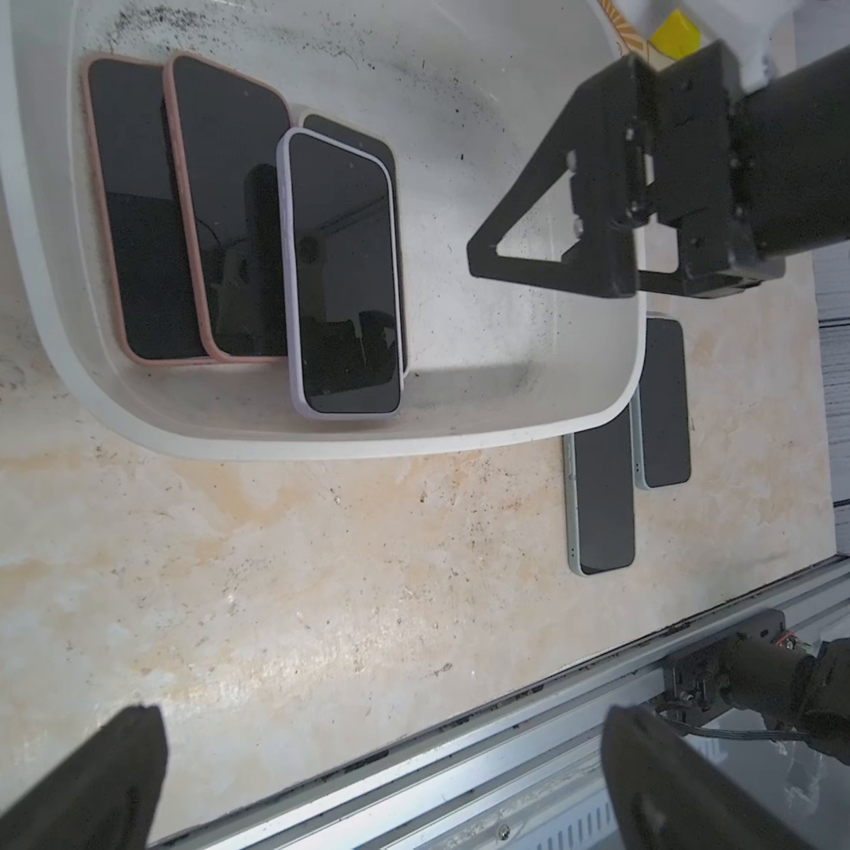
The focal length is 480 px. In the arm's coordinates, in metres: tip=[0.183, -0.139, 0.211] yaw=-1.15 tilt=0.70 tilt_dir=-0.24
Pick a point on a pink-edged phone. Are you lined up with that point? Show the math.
Pink-edged phone: at (123, 83)
Where the gripper would land if it went straight down: (207, 558)
Gap right in the image ~ -0.049 m
Gap up in the image ~ 0.229 m
Image right, in the arm's axes = (cos(yaw), sin(yaw)) = (cos(-1.15), sin(-1.15)) = (0.408, -0.913)
Image up, in the arm's axes = (-sin(yaw), cos(yaw)) = (0.913, 0.408)
Move = gap right * image right + gap up * image up = -0.049 * (0.408, -0.913) + 0.229 * (0.913, 0.408) = (0.189, 0.138) m
New position = tip + move = (0.183, -0.139) + (0.189, 0.138) = (0.372, -0.001) m
Length of the move = sqrt(0.189**2 + 0.138**2) = 0.234 m
Lined up (within 0.02 m)? 0.234 >= 0.02, so no
